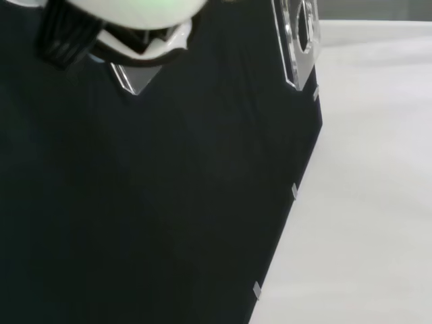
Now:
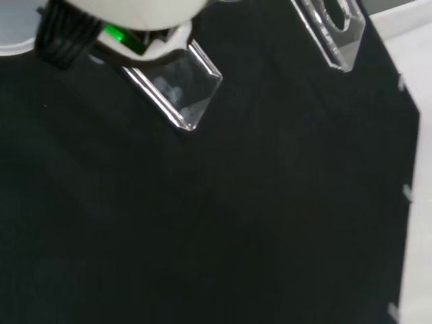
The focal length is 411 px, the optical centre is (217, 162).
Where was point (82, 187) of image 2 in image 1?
[18, 125]
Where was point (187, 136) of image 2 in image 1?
[130, 99]
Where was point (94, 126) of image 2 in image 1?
[44, 65]
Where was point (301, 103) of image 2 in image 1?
[234, 91]
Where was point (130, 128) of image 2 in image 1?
[78, 76]
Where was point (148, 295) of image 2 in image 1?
[58, 245]
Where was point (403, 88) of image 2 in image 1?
[316, 99]
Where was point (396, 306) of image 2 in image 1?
[260, 286]
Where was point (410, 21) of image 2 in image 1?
[336, 38]
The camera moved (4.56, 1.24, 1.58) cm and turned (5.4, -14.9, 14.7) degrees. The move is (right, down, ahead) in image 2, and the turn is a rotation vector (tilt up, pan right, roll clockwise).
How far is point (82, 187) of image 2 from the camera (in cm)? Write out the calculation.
Match in image 1: (18, 125)
Lens distortion: small
With the camera's turn undone = (18, 125) rotated by (-5.4, 14.9, -14.7) degrees = (139, 200)
Shift in x = 139 - 82 = 57 px
Pixels from centre = 139 - 217 = -78 px
Depth = (focal length * move right - pixels from centre * move ahead) / shift = (411 * 4.56 - (-78) * 1.58) / 57 = (1874.16 - (-123.24)) / 57 = 1997.4 / 57 = 35.0 cm
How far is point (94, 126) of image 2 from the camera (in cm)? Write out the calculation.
Match in image 1: (44, 65)
Lens distortion: small
With the camera's turn undone = (44, 65) rotated by (-5.4, 14.9, -14.7) degrees = (148, 140)
Shift in x = 148 - 94 = 54 px
Pixels from centre = 148 - 217 = -69 px
Depth = (focal length * move right - pixels from centre * move ahead) / shift = (411 * 4.56 - (-69) * 1.58) / 54 = (1874.16 - (-109.02)) / 54 = 1983.18 / 54 = 36.7 cm
